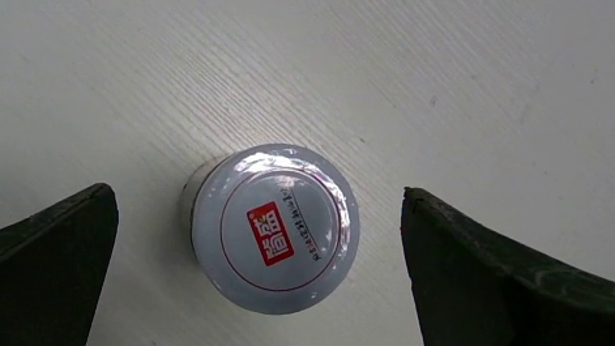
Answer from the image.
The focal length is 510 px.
the white jar depth	17.9 centimetres.
the white jar width across	6.0 centimetres.
